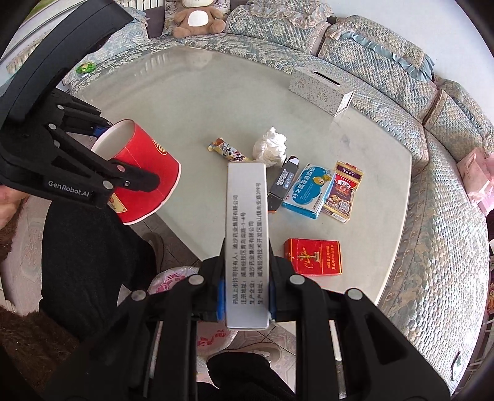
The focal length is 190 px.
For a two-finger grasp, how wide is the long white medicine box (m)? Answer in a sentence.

The breadth of the long white medicine box is about 0.020 m.

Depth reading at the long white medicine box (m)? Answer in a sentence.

From the viewpoint of this photo, the long white medicine box is 0.083 m away.

